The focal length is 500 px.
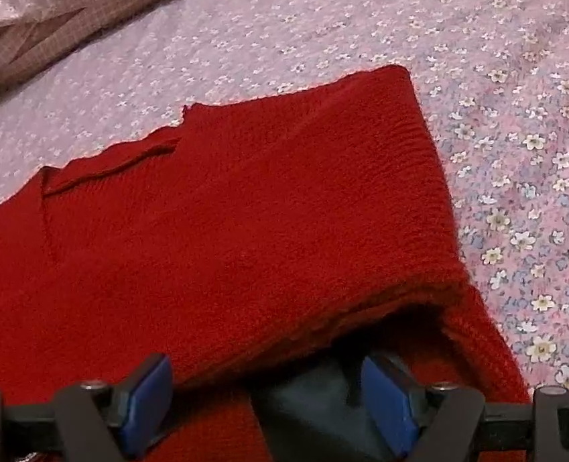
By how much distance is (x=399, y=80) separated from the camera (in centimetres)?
26.0

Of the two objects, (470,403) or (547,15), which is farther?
(547,15)

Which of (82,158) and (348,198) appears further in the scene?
(82,158)

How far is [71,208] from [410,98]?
0.243m

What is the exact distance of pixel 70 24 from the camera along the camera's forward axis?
607 mm

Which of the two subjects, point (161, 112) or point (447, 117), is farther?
point (161, 112)

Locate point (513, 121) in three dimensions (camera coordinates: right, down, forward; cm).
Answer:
(12.7, -6.1, 25.2)

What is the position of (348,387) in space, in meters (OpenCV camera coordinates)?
(0.024, 0.058, 0.178)

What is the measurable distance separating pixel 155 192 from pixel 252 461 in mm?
189

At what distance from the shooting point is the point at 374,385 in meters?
0.117

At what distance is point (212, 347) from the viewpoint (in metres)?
0.189

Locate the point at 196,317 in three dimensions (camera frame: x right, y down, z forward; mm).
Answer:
(-37, 37, 210)

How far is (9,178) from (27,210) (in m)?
0.120

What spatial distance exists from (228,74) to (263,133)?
13.7 centimetres

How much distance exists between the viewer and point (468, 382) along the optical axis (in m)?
0.163

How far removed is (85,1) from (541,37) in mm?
561

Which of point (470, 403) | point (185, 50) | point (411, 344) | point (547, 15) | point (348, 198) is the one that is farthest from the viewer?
point (185, 50)

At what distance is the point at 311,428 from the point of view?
0.171m

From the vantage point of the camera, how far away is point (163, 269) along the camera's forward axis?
0.237m

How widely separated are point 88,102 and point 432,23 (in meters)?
0.349

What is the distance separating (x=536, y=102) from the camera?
0.833 ft

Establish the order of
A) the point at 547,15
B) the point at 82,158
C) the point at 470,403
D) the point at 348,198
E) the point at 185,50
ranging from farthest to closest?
the point at 185,50 → the point at 82,158 → the point at 547,15 → the point at 348,198 → the point at 470,403

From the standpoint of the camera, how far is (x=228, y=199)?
260 millimetres
